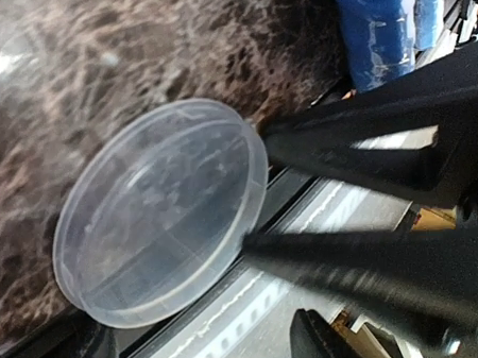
Operator: Which direction of camera yaw, left or right, would bring the lid closer to the middle of the image?
Robot: Left.
Operator: Turning the picture 90 degrees anticlockwise into portrait, which half would hold the lid, the bottom or top?
Robot: Bottom.
